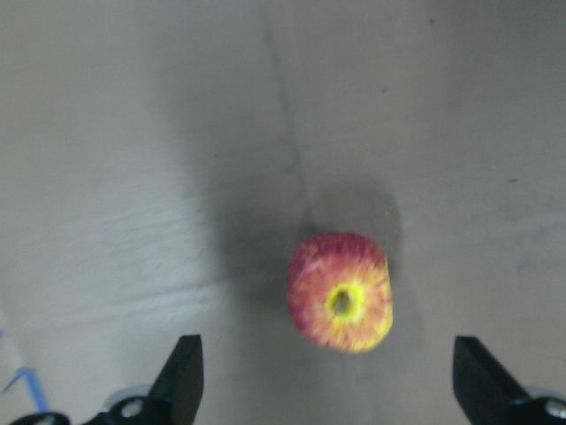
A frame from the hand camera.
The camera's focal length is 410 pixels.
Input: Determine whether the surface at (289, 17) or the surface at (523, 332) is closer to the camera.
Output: the surface at (289, 17)
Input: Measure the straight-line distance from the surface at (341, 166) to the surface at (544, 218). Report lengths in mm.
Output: 144 millimeters
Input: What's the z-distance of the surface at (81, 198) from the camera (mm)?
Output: 278 millimeters
